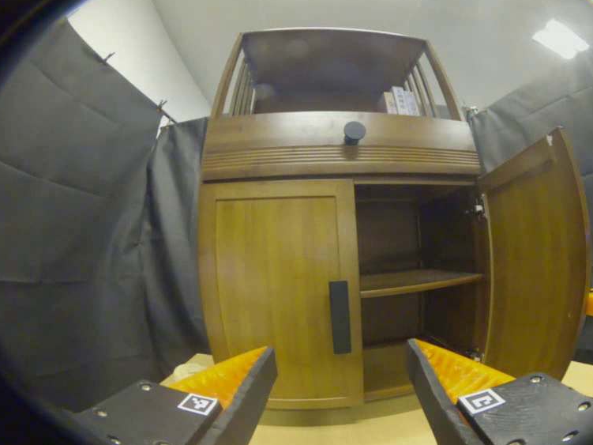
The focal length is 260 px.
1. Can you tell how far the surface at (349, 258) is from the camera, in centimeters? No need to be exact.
60 cm
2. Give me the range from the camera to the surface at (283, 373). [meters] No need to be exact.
0.54 m
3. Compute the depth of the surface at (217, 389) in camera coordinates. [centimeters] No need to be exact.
9 cm
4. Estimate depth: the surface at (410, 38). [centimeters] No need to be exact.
57 cm
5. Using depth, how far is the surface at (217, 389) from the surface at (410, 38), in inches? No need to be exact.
40 in
